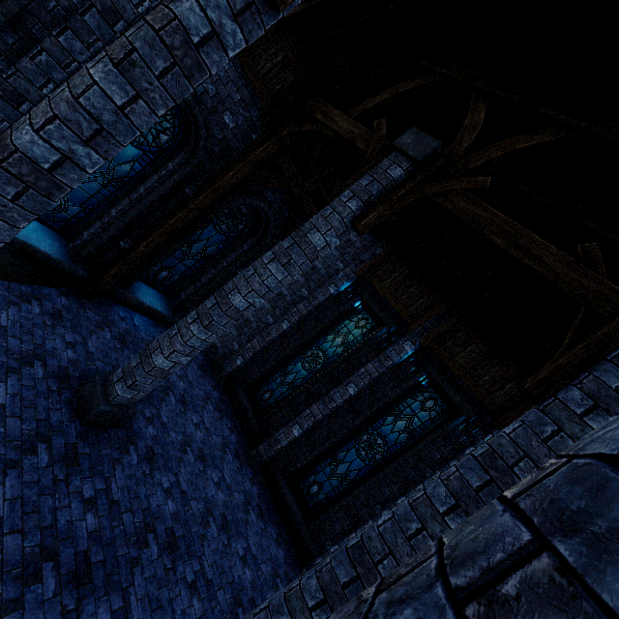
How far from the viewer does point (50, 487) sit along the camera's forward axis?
4098 millimetres

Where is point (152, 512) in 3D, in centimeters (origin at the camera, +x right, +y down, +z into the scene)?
(-260, 335, 512)

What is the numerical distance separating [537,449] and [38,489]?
5836mm

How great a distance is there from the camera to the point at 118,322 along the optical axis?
7.76 meters

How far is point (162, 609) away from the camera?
4273 millimetres

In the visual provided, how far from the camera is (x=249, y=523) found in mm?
6969

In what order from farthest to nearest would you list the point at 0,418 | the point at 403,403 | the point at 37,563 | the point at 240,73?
the point at 403,403
the point at 240,73
the point at 0,418
the point at 37,563

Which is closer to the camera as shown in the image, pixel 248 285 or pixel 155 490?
pixel 248 285

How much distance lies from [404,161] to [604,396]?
396 cm

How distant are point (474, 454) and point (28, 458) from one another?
552 cm

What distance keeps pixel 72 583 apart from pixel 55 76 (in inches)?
276

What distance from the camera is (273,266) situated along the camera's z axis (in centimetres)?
503

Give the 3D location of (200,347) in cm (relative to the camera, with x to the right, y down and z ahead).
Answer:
(-188, 66, 534)

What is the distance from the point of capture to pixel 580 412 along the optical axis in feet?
9.75

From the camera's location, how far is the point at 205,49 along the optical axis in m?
2.61

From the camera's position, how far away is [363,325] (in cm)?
974

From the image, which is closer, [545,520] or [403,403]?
[545,520]

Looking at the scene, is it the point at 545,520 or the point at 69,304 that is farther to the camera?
the point at 69,304

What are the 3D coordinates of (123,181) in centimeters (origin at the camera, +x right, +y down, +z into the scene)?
(-402, -277, 668)

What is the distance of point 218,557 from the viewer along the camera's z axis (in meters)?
5.64

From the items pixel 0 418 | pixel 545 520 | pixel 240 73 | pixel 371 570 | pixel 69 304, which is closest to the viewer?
pixel 545 520

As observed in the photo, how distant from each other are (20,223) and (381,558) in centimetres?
466

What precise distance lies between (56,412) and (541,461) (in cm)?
645
